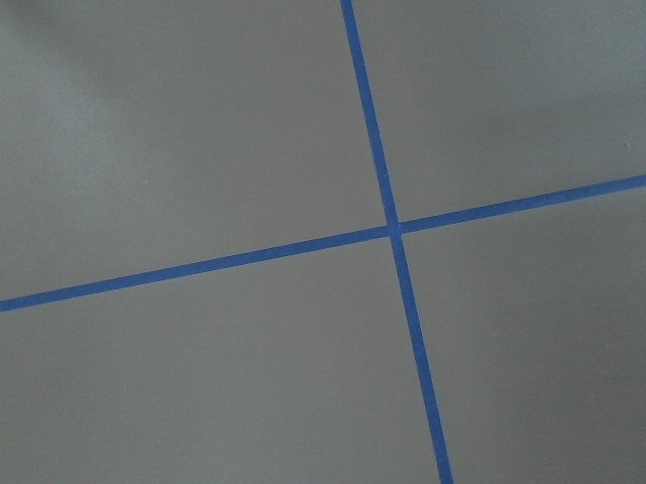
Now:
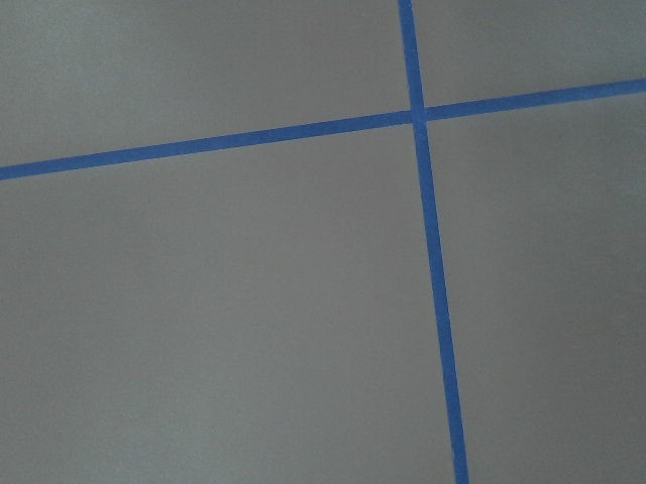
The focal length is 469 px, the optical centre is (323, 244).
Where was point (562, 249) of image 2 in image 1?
[531, 338]
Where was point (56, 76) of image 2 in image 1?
[83, 213]
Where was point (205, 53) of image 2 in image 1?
[210, 188]
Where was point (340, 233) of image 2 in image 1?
[334, 335]
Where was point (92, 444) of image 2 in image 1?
out of view
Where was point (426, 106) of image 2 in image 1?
[400, 221]
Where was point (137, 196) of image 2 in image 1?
[154, 312]
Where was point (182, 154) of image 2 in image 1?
[192, 274]
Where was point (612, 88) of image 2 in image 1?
[556, 196]
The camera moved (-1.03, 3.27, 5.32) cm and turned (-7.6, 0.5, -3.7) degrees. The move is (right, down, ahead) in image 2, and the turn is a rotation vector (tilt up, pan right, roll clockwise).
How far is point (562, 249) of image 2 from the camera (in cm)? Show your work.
Same point in image 1: (531, 338)
Lens distortion: small
Without the rotation = (531, 338) rotated by (7.6, -0.5, 3.7) degrees = (518, 287)
Parallax in x = 518 - 562 = -44 px
Pixels from centre = 518 - 323 = 195 px
Depth = (focal length * move right - pixels from centre * move ahead) / parallax = (469 * (-1.03) - 195 * 5.32) / (-44) = (-483.07 - 1037.4) / (-44) = -1520.47 / (-44) = 34.6 cm
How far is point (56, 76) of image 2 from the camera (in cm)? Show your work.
Same point in image 1: (83, 213)
Lens distortion: small
Without the rotation = (83, 213) rotated by (7.6, -0.5, 3.7) degrees = (78, 133)
Parallax in y = 133 - 76 = 57 px
Pixels from centre = 133 - 244 = -111 px
Depth = (focal length * move down - pixels from centre * move ahead) / parallax = (469 * 3.27 - (-111) * 5.32) / 57 = (1533.63 - (-590.52)) / 57 = 2124.15 / 57 = 37.3 cm
